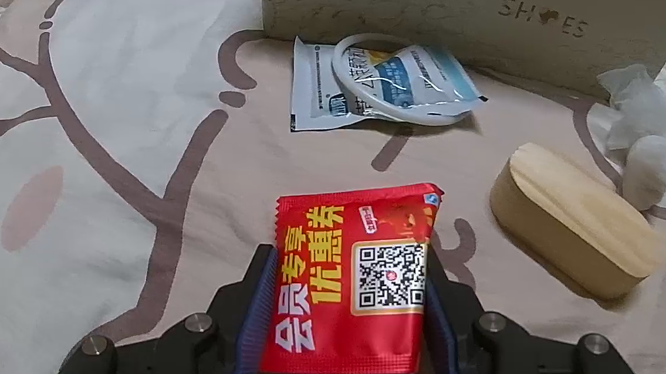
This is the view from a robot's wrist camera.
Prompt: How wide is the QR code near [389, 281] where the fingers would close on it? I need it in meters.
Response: 0.021 meters

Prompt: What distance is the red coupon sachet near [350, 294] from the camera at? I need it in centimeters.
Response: 9.8 centimeters

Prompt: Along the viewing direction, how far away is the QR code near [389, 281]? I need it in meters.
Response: 0.098 meters

